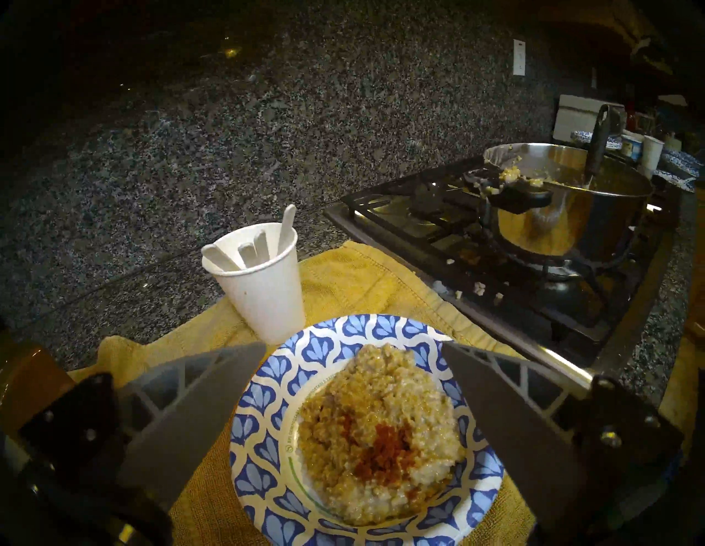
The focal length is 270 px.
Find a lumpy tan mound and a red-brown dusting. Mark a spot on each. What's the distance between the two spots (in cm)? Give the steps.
Lumpy tan mound: at (385, 418), depth ≈ 18.0 cm
Red-brown dusting: at (385, 445), depth ≈ 16.3 cm
Offset across the image ≈ 1.0 cm
Depth offset = 18.0 - 16.3 = 1.7 cm
Total distance = √(offset across the image² + depth offset²) = √(1.0² + 1.7²) = 2.0 cm
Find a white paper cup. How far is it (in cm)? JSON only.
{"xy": [263, 291], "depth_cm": 22.9}
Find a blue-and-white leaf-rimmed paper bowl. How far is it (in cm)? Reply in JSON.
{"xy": [268, 385], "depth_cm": 19.9}
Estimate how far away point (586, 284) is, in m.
0.257
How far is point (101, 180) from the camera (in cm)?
36.0
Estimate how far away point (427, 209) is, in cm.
45.9
